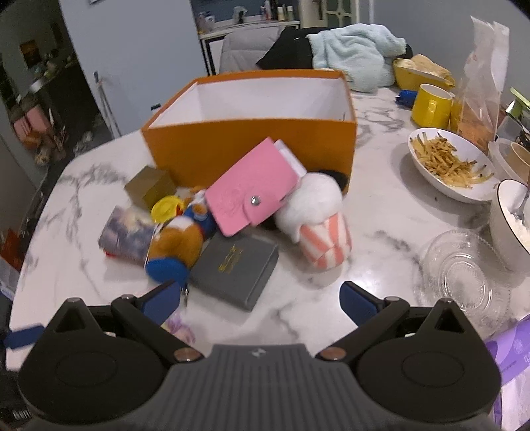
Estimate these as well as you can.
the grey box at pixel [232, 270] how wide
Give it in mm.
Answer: To fit around the grey box at pixel [232, 270], the fingers should spread 76 millimeters.
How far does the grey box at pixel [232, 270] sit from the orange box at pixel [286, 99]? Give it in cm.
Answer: The grey box at pixel [232, 270] lies at a distance from the orange box at pixel [286, 99] of about 35.4 centimeters.
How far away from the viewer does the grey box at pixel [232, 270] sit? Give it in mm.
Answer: In this image, the depth of the grey box at pixel [232, 270] is roughly 250 millimeters.
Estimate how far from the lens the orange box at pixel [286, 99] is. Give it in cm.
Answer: Relative to the camera, the orange box at pixel [286, 99] sits at a depth of 43.9 centimeters.
